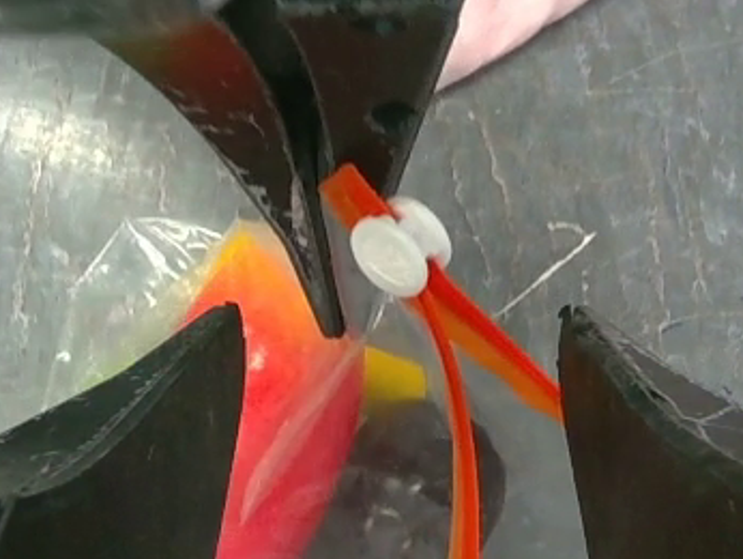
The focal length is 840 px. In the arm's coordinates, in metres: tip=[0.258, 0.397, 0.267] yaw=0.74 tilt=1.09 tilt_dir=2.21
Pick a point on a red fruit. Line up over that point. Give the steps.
Red fruit: pixel (303, 390)
Spot straight below the gripper: (368, 330)
Offset right in the image ≈ -0.010 m
Offset up in the image ≈ -0.014 m
Image right, in the arm's axes = (cos(yaw), sin(yaw)) = (cos(0.74), sin(0.74)) = (0.738, 0.674)
Image up, in the arm's axes = (-sin(yaw), cos(yaw)) = (-0.674, 0.738)
Move = offset right × image right + offset up × image up = -0.010 × (0.738, 0.674) + (-0.014) × (-0.674, 0.738) = (0.002, -0.017) m
New position = tip + move = (0.258, 0.397) + (0.002, -0.017) = (0.260, 0.380) m
Length of the move = √(0.002² + (-0.017)²) = 0.017 m
Lined up before moving (within 0.02 m)? 0.017 < 0.02, so yes
